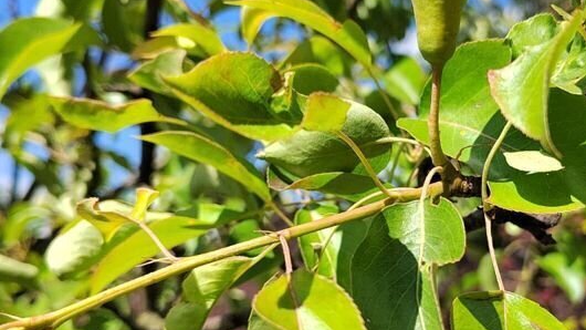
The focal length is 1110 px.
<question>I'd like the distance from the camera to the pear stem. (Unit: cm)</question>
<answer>36.1 cm</answer>
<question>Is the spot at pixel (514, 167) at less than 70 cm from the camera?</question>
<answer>Yep</answer>
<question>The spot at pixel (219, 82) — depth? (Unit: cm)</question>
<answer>35.9 cm</answer>
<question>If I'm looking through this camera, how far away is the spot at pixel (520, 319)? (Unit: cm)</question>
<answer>34.5 cm</answer>
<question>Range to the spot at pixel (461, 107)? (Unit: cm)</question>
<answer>37.8 cm</answer>
